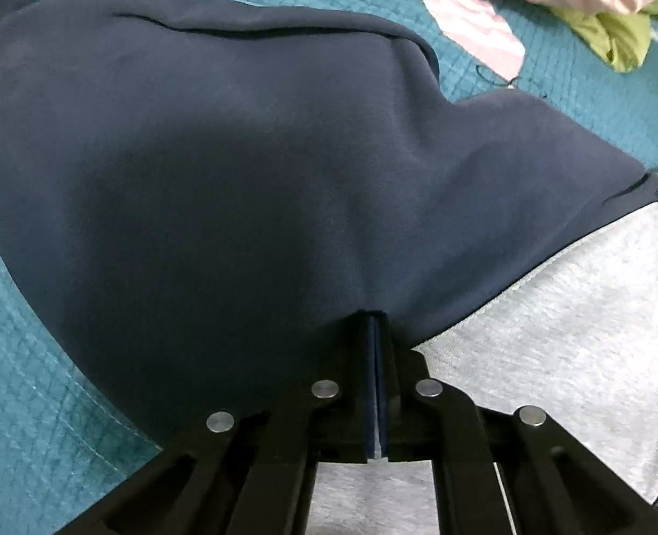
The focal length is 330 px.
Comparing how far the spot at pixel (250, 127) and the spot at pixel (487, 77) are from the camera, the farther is the spot at pixel (487, 77).
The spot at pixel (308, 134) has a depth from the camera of 117 mm.
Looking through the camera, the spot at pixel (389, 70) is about 124 mm away.
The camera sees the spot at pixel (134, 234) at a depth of 109 mm.
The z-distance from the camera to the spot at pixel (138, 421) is 106 mm.
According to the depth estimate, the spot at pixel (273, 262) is 114 mm from the camera.
